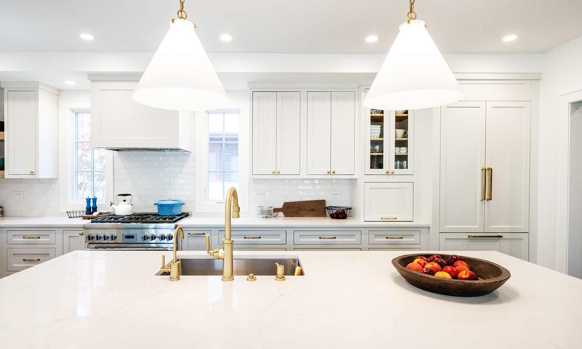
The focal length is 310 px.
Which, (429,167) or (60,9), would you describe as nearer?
(60,9)

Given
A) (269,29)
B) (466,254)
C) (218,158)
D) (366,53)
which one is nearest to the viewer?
(466,254)

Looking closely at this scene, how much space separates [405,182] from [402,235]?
0.57 meters

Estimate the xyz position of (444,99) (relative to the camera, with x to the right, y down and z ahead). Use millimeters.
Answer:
(647, -314, 1309)

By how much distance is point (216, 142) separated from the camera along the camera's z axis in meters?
3.82

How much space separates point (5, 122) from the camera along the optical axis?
340 cm

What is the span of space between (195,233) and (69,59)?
2.12m

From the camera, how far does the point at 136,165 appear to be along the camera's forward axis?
3.74m

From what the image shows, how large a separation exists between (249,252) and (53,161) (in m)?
3.17

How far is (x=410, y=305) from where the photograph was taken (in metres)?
1.18

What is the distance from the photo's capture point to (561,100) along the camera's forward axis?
9.43 ft

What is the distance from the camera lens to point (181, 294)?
4.18ft

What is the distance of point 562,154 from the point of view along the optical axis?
286 centimetres

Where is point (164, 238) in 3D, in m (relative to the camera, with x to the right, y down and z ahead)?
(-1.25, 0.64, 3.08)

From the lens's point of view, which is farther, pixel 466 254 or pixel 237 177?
pixel 237 177

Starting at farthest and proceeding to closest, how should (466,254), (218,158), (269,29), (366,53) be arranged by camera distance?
(218,158) → (366,53) → (269,29) → (466,254)

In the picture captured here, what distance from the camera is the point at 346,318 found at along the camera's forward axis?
1.08 meters

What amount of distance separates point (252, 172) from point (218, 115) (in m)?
0.91

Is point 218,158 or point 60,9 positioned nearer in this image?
point 60,9

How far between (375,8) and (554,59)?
6.58 ft

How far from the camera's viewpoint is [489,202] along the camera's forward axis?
10.3 ft

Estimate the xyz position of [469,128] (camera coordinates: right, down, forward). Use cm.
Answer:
(179, -46, 312)

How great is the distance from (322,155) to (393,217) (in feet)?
3.32
